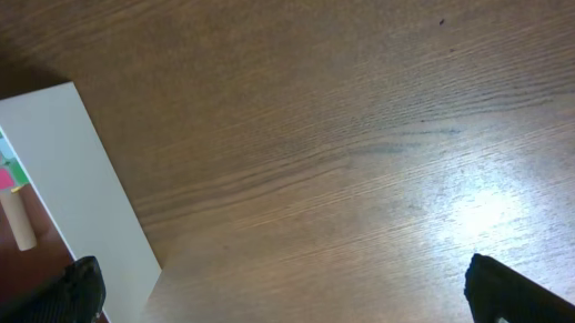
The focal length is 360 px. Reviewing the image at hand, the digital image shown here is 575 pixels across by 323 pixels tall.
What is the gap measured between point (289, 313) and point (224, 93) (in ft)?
0.754

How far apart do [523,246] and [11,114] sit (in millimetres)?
429

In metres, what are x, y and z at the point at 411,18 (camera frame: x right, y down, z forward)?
(0.095, -0.110, 0.274)

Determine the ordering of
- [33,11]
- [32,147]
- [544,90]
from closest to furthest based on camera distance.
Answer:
[32,147] → [33,11] → [544,90]

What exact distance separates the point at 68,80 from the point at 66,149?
64mm

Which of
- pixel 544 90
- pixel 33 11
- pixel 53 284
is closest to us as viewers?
pixel 53 284

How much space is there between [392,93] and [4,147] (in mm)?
291

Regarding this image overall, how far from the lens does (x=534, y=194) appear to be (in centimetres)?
32.8

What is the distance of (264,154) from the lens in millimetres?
310

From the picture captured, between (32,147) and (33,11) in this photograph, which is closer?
(32,147)

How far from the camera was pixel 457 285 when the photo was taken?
362 millimetres

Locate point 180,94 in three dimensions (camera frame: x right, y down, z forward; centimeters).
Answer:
(-8.8, -5.5, 29.1)

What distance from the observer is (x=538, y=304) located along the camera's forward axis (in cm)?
6.8

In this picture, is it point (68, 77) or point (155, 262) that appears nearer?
point (68, 77)

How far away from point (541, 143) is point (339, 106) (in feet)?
0.581

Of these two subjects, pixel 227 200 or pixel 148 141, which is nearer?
pixel 148 141

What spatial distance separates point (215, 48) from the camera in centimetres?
27.9

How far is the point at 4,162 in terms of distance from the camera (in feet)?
0.814

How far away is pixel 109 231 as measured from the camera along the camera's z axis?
0.291 meters

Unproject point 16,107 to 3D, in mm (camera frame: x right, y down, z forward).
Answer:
(-174, -35, 222)

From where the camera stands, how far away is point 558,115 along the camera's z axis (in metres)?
0.303

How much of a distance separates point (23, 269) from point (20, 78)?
0.620 feet

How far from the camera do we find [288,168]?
1.034 feet
